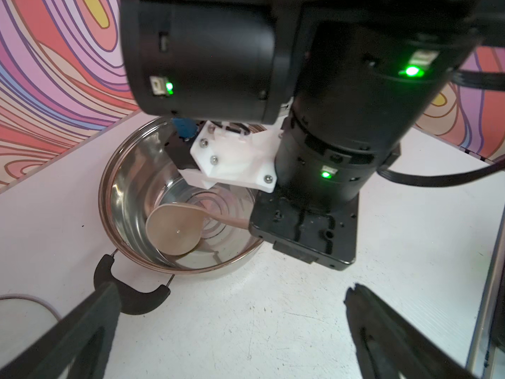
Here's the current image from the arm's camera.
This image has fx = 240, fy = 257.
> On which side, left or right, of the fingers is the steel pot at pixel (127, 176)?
From what I can see, left.
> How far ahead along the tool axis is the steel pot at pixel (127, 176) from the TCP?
Still 25.6cm.
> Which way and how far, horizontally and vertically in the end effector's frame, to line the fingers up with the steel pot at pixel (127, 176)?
It's 16.3cm left and 9.3cm down.
